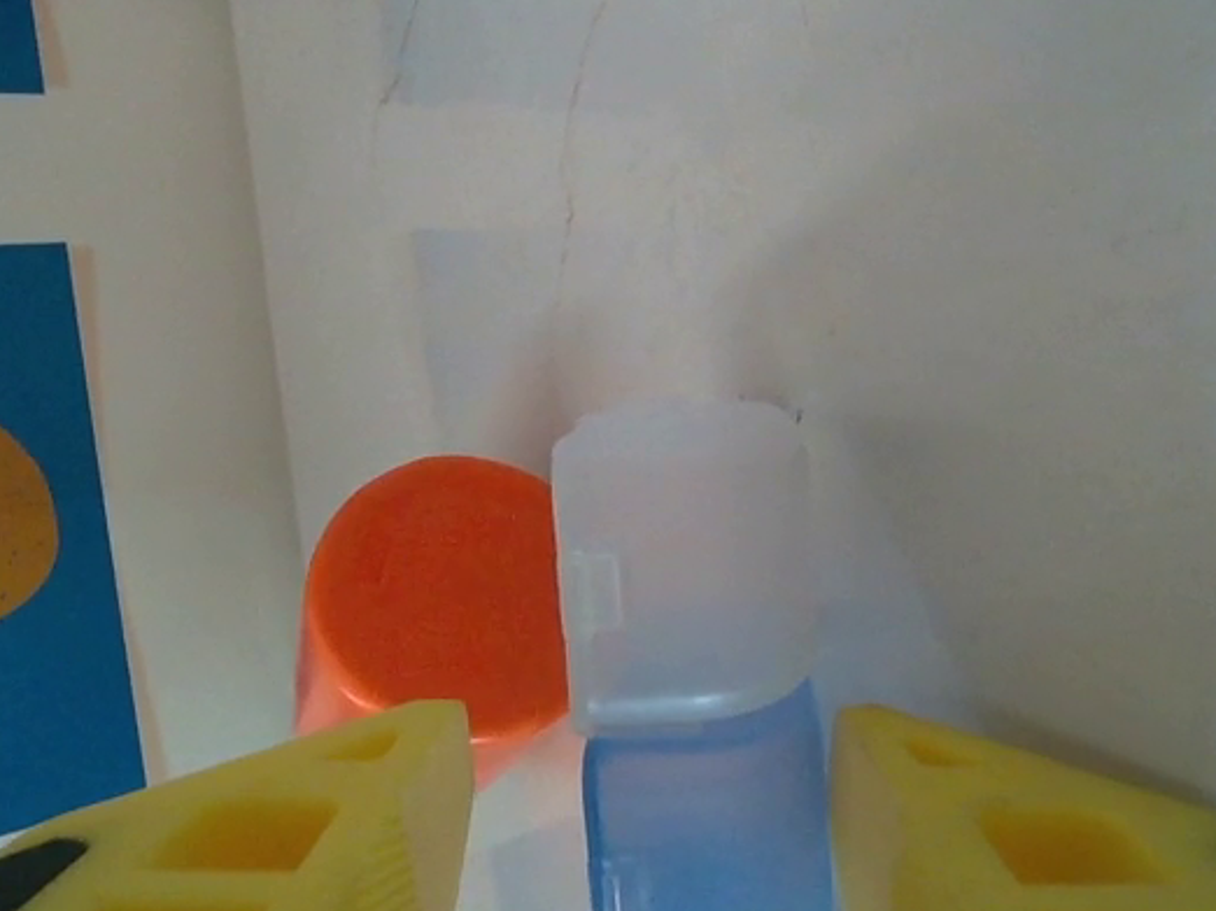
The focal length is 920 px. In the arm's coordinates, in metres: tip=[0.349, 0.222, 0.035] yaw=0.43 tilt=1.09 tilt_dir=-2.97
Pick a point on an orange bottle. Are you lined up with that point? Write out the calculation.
Orange bottle: pixel (429, 595)
Spot straight below the gripper: (653, 746)
Gap right in the image ≈ -0.065 m
Gap up in the image ≈ -0.008 m, ignoring height (the point only appears above the landing spot because of the viewpoint)
Image right, in the arm's axes = (cos(yaw), sin(yaw)) = (cos(0.43), sin(0.43)) = (0.909, 0.417)
Image up, in the arm's axes = (-sin(yaw), cos(yaw)) = (-0.417, 0.909)
Move = gap right × image right + gap up × image up = -0.065 × (0.909, 0.417) + (-0.008) × (-0.417, 0.909) = (-0.056, -0.034) m
New position = tip + move = (0.349, 0.222) + (-0.056, -0.034) = (0.293, 0.188) m
Length of the move = √((-0.056)² + (-0.034)²) = 0.066 m
Lined up (within 0.02 m)? 0.066 ≥ 0.02, so no
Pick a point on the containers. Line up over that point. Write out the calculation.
Containers: pixel (683, 562)
Spot straight below the gripper: (653, 746)
Gap right in the image ≈ -0.002 m
Gap up in the image ≈ 0.019 m
Image right, in the arm's axes = (cos(yaw), sin(yaw)) = (cos(0.43), sin(0.43)) = (0.909, 0.417)
Image up, in the arm's axes = (-sin(yaw), cos(yaw)) = (-0.417, 0.909)
Move = gap right × image right + gap up × image up = -0.002 × (0.909, 0.417) + 0.019 × (-0.417, 0.909) = (-0.010, 0.016) m
New position = tip + move = (0.349, 0.222) + (-0.010, 0.016) = (0.339, 0.238) m
Length of the move = √((-0.010)² + 0.016²) = 0.019 m
Lined up before the move (within 0.02 m)? 0.019 < 0.02, so yes
